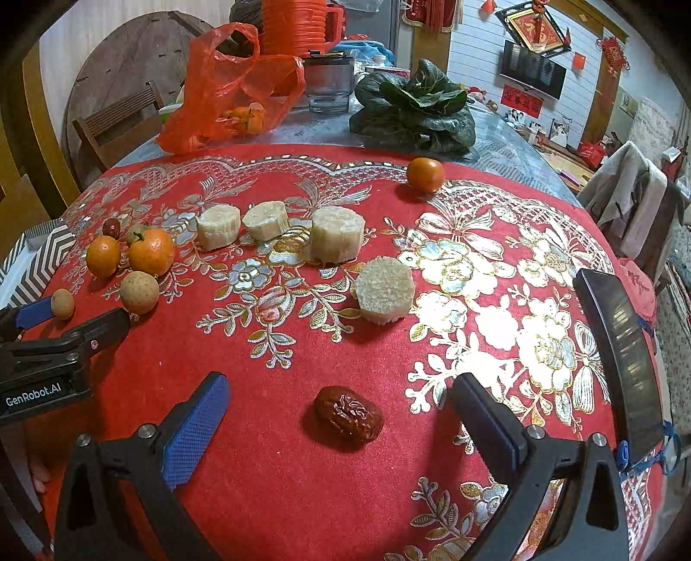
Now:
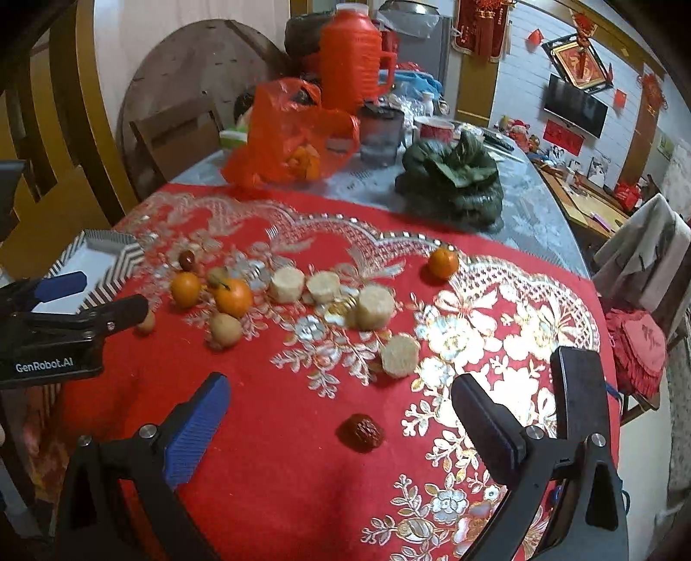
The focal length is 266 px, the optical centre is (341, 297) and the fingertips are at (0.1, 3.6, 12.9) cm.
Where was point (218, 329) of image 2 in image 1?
[126, 290]
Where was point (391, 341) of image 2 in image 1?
[367, 271]
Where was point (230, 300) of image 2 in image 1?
[143, 252]
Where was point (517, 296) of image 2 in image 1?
[515, 218]
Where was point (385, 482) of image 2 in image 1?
[395, 493]
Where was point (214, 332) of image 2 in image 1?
[123, 295]
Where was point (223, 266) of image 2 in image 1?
[148, 225]
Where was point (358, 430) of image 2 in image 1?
[334, 415]
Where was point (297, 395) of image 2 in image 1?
[234, 370]
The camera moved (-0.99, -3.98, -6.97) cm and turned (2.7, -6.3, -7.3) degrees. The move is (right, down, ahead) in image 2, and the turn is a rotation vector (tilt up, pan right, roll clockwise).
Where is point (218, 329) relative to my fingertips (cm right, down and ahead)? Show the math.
Same point in image 1: (126, 290)
Lens distortion: too large to triangulate
Depth by eye ≈ 20.3 cm
Right of the camera ≈ -10.2 cm
Down from the camera ≈ 2.7 cm
Offset = (right, down, depth) - fingertips = (-10.2, 2.7, 20.3) - (0.1, 3.6, 12.9) = (-10.3, -0.9, 7.4) cm
Would closing now pinch that exact spot? no
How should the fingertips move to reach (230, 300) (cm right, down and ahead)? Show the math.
Same point in image 1: (143, 252)
Lens distortion: too large to triangulate
Depth by eye ≈ 21.8 cm
Right of the camera ≈ -9.7 cm
Down from the camera ≈ 0.3 cm
Offset = (right, down, depth) - fingertips = (-9.7, 0.3, 21.8) - (0.1, 3.6, 12.9) = (-9.8, -3.3, 8.9) cm
Would closing now pinch that exact spot? no
